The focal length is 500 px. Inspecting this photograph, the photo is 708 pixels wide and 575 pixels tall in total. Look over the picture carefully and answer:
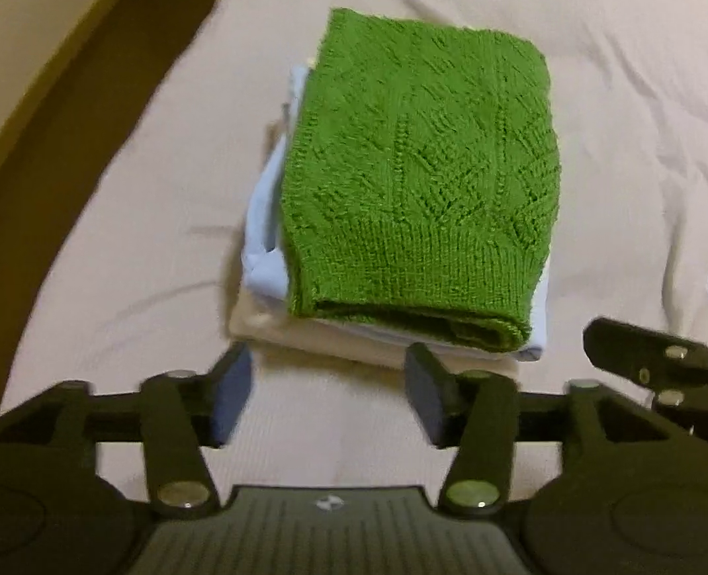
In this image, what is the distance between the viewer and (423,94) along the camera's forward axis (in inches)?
13.29

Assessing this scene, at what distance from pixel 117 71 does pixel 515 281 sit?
1337 millimetres

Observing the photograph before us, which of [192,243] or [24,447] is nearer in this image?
[24,447]

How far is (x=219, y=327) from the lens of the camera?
0.34m

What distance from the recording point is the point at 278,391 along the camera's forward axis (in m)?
0.32

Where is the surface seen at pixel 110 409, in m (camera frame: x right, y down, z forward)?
(-0.046, 0.024, 0.083)

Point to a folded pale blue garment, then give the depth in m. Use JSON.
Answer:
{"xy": [266, 242], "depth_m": 0.308}

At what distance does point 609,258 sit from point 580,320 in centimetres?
7.2

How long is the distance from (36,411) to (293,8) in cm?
54.7

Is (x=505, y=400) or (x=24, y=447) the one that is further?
(x=505, y=400)

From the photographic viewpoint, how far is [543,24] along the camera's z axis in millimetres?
483

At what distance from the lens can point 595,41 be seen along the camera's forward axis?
480mm

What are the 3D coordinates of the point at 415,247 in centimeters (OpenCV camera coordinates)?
(3.6, -2.3, 28.2)

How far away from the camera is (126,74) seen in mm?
1182

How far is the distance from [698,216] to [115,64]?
1.44 m

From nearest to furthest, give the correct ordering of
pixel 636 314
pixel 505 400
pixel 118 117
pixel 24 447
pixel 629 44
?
pixel 24 447, pixel 505 400, pixel 636 314, pixel 629 44, pixel 118 117

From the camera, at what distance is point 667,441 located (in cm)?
6.7

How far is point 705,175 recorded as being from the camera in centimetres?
44.8
